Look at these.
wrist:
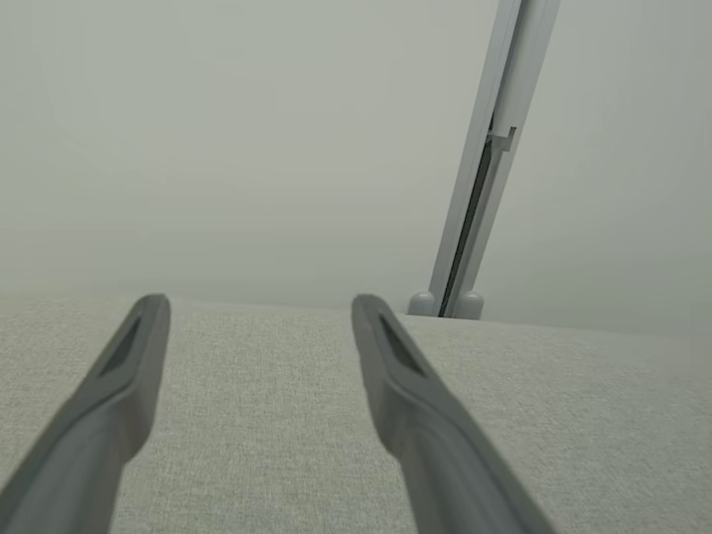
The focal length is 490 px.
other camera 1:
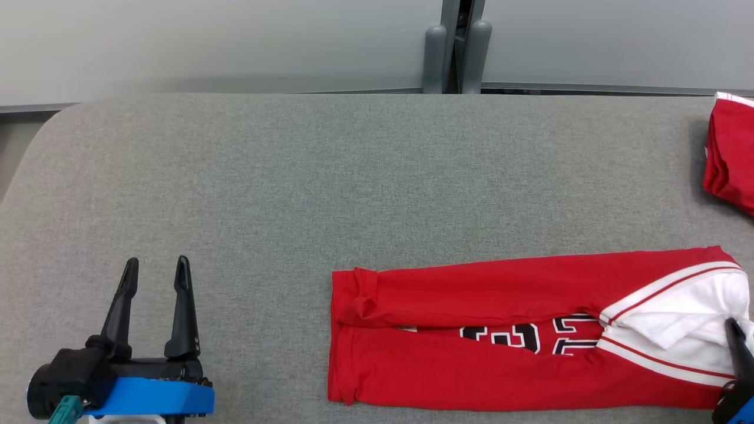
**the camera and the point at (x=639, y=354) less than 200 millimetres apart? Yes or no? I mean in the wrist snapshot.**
no

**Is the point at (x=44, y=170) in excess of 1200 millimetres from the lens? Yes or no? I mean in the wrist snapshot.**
no

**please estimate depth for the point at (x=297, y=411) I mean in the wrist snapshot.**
roughly 305 millimetres

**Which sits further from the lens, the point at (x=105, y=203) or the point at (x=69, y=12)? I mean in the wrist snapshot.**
the point at (x=105, y=203)

